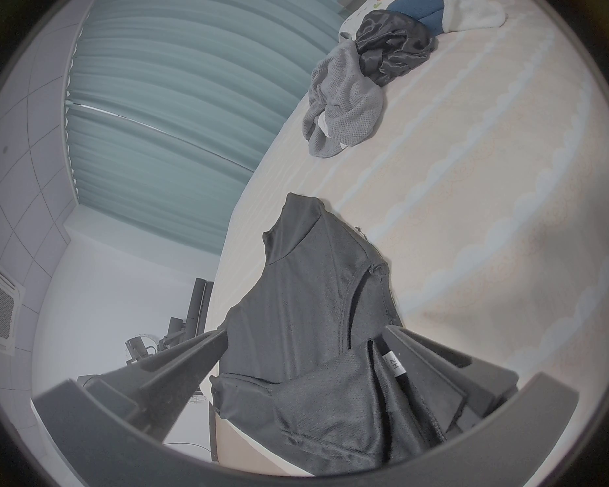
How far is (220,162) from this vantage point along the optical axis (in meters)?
1.448

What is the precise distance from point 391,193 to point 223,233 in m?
2.408

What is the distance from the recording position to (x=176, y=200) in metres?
1.698

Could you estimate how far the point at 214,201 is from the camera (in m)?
1.795

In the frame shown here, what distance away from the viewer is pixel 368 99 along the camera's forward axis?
0.190m

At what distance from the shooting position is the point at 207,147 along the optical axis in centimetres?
130.6

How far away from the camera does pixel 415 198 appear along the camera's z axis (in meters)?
0.139

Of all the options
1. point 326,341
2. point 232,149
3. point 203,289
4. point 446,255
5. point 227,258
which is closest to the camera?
point 446,255

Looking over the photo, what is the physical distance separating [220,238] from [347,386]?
253.7cm

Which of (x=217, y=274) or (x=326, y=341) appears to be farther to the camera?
(x=217, y=274)

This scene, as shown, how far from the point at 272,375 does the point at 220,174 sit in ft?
5.870

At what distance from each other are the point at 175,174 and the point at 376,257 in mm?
2071

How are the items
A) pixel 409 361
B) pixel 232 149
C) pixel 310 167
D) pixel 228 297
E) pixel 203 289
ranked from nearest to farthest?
pixel 409 361
pixel 310 167
pixel 228 297
pixel 232 149
pixel 203 289

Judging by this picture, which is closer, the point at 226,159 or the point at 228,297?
the point at 228,297

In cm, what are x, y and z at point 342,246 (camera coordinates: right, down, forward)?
(4.2, 0.3, 18.4)

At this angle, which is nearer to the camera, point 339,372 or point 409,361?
point 409,361

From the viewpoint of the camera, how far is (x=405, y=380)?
0.092 meters

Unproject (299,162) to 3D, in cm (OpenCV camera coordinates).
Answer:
(-1.3, -21.8, 43.3)

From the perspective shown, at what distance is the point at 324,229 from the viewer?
23.8 cm

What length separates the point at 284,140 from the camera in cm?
73.2

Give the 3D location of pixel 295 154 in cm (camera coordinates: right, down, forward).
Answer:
(-2.7, -27.4, 48.8)

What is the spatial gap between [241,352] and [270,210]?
15.33 inches

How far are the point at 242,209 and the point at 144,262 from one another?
2.082 meters
